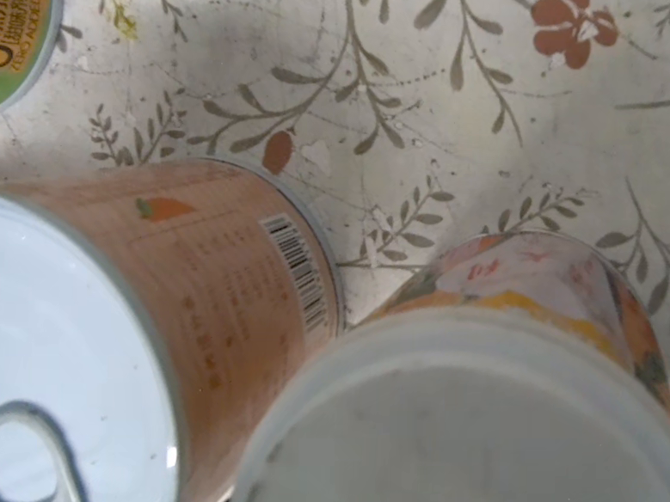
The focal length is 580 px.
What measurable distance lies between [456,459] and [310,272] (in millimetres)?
82

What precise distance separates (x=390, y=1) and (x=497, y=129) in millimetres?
39

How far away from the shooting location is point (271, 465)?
81 millimetres

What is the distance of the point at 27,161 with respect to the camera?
0.626ft

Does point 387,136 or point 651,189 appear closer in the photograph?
point 651,189

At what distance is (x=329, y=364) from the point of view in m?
0.077

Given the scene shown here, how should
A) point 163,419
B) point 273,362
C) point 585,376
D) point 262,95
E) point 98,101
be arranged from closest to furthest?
1. point 585,376
2. point 163,419
3. point 273,362
4. point 262,95
5. point 98,101

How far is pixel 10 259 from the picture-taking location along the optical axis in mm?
111

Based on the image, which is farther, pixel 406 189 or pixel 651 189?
pixel 406 189

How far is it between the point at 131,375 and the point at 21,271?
2.4cm

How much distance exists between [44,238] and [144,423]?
0.104 ft

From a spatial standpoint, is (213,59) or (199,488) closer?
(199,488)

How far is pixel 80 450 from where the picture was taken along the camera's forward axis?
0.116 meters

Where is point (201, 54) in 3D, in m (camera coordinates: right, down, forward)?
(-0.032, -0.048, 0.161)

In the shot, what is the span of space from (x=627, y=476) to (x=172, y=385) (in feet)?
0.236

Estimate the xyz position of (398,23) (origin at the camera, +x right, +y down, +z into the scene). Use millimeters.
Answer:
(15, -51, 138)

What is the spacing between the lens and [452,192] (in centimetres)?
14.0

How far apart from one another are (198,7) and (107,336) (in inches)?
3.46

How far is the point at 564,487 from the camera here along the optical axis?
0.216ft

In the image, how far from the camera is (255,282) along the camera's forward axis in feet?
0.428

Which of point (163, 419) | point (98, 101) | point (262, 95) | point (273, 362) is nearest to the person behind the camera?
point (163, 419)

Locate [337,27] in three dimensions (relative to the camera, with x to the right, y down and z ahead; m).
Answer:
(0.001, -0.052, 0.144)

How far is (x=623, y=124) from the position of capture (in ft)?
0.392
